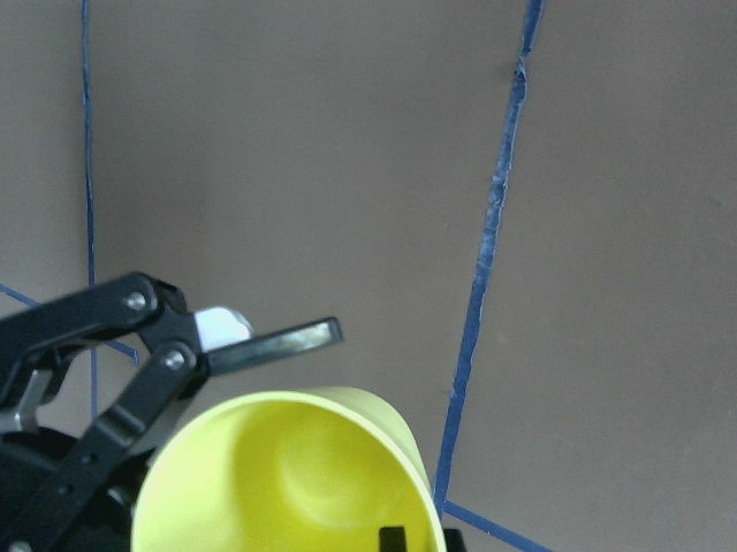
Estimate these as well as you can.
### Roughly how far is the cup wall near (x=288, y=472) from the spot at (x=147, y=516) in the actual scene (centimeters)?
5.8 cm

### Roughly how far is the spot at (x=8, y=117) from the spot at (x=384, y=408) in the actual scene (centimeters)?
58.8 cm

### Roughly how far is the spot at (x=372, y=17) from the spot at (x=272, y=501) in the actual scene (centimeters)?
28.1 cm

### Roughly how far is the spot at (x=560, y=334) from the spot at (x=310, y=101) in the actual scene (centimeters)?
22.2 cm

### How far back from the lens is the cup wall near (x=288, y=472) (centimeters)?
19.8 cm

